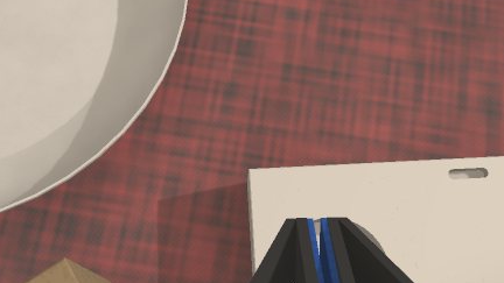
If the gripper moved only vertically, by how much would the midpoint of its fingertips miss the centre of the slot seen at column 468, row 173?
Approx. 13 centimeters.
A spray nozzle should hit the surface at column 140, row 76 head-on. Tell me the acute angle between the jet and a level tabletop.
Approx. 61 degrees.
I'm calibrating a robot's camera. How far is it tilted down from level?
Approx. 74 degrees.
